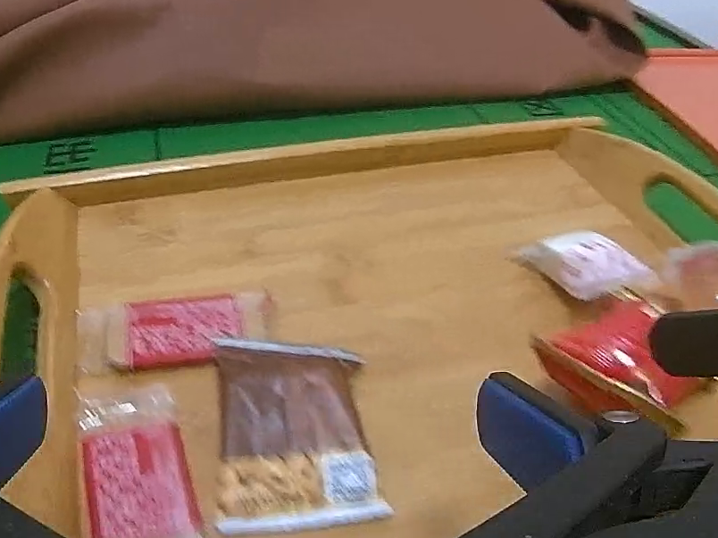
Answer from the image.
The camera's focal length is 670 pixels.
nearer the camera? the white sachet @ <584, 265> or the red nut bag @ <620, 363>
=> The red nut bag.
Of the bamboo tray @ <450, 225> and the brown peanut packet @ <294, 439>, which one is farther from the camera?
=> The bamboo tray.
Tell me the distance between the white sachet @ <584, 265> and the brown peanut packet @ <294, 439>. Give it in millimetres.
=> 148 millimetres.
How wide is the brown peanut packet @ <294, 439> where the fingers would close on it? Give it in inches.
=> 1.9 inches.
